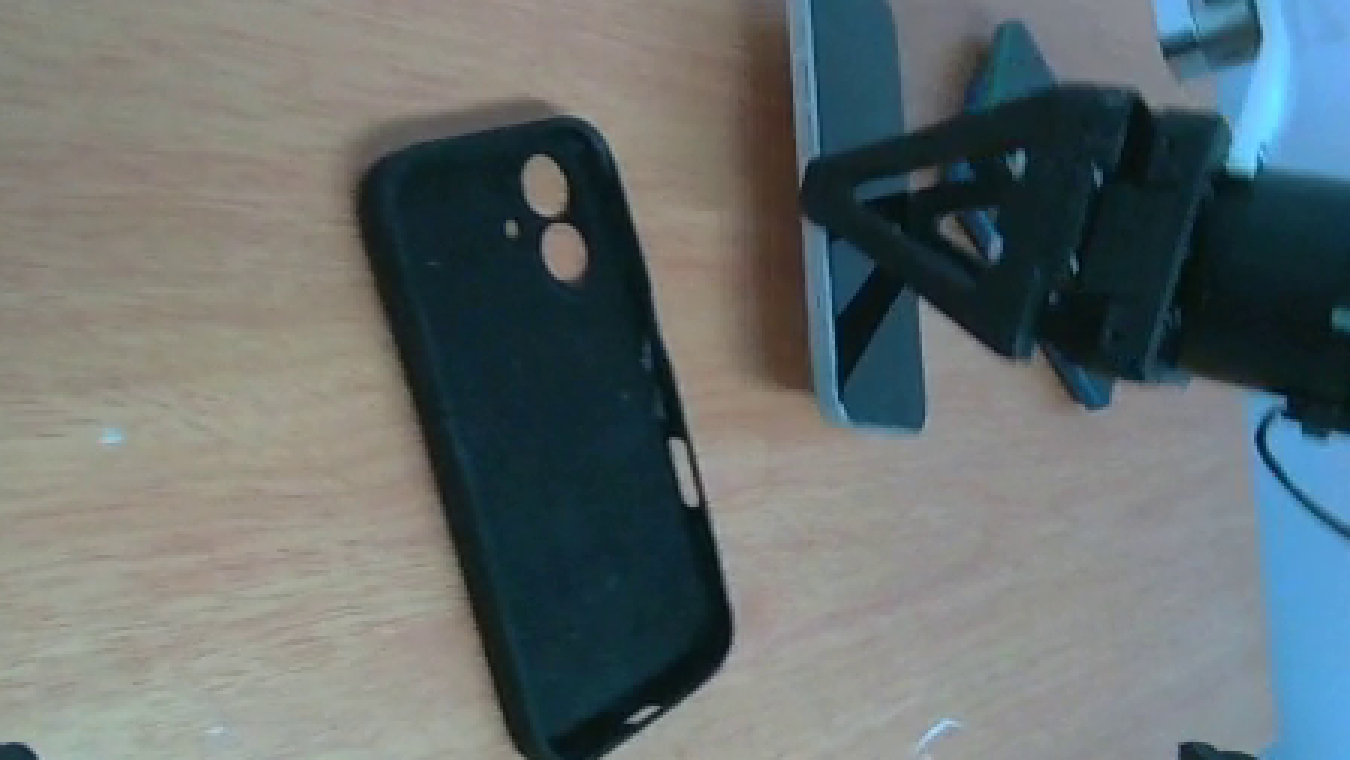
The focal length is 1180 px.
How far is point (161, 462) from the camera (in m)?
0.225
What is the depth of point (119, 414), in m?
0.221
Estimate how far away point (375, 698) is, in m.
0.254
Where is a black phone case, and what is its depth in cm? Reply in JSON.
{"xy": [537, 375], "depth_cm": 28.9}
